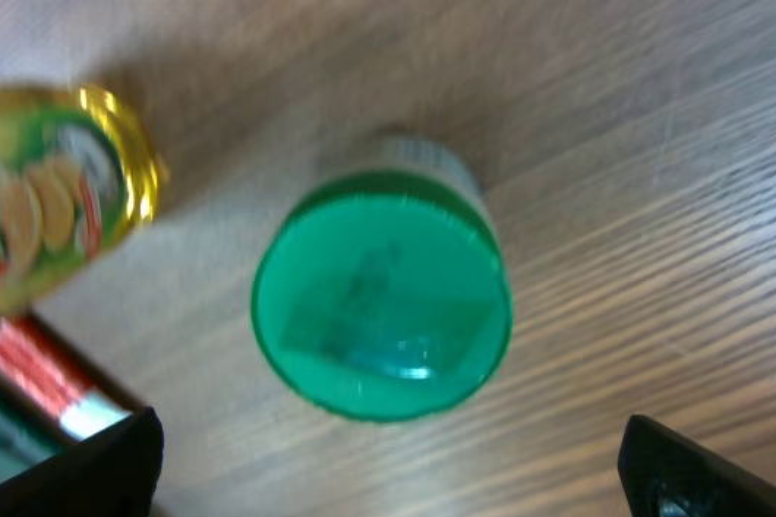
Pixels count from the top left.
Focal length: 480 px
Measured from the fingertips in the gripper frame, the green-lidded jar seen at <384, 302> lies 2 mm to the left, 15 mm up and 28 mm forward.
